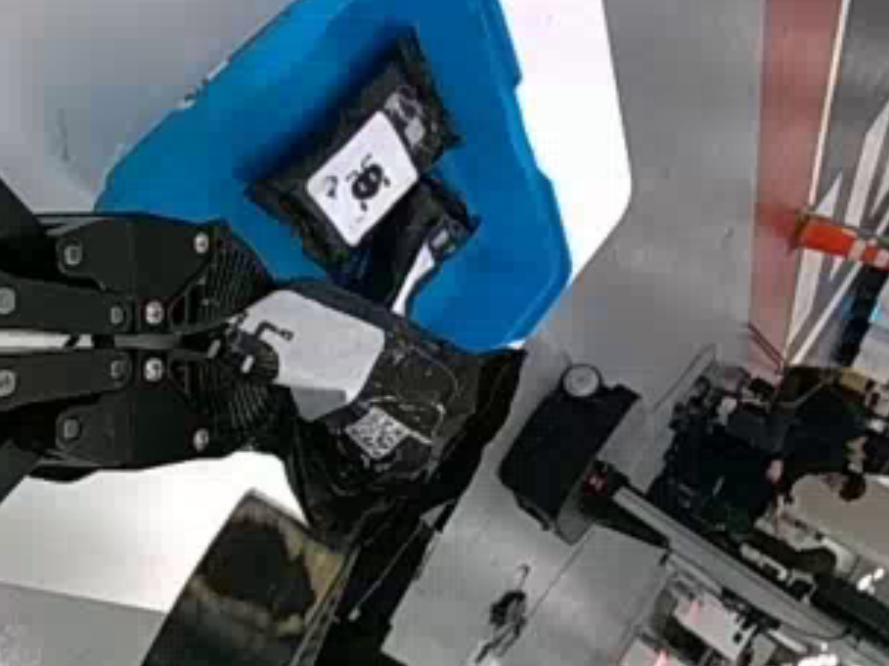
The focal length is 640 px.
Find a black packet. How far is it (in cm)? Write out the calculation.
Position in the image: (333, 192)
Edges: (294, 229), (435, 88)
Apparent size = √((435 − 294)² + (229 − 88)²) = 199 px
Actual size ≈ 12.4 cm
Distance from the camera = focal length × actual size / apparent size = 640 × 12.4 / 199 = 39.9 cm
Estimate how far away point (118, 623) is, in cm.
145.8
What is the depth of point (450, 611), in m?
2.80
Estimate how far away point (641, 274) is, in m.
2.81
